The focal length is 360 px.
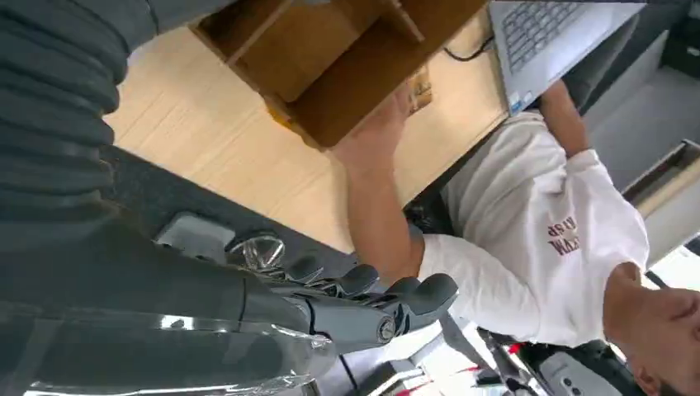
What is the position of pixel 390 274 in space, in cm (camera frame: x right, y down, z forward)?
(6.9, 13.1, 62.9)

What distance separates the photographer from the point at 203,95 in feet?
1.073

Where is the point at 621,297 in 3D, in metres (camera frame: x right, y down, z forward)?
(0.520, 0.187, 0.677)

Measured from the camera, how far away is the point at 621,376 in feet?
4.676

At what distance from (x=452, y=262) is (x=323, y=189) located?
31.2cm

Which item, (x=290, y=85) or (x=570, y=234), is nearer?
(x=290, y=85)

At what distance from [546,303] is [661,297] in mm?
190

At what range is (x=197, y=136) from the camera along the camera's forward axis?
352 millimetres

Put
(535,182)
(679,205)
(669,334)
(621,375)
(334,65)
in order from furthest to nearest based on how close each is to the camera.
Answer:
(679,205) > (621,375) > (535,182) > (669,334) > (334,65)

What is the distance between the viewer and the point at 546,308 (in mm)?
662

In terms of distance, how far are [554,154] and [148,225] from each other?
4.531 ft

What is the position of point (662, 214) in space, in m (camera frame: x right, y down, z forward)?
(2.141, 0.096, 2.428)

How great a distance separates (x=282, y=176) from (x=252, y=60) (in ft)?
0.668

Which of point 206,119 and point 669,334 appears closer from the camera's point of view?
point 206,119

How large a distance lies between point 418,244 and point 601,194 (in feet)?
1.629

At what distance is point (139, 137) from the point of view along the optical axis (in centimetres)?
32.2

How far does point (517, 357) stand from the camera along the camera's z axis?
71.78 inches

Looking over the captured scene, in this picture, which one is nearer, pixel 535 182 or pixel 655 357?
pixel 655 357

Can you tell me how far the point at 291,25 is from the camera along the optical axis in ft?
0.837

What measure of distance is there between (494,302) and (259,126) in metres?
0.530

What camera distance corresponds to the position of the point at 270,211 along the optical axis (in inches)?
18.85

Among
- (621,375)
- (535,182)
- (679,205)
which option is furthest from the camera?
(679,205)

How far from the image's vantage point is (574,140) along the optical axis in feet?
2.998
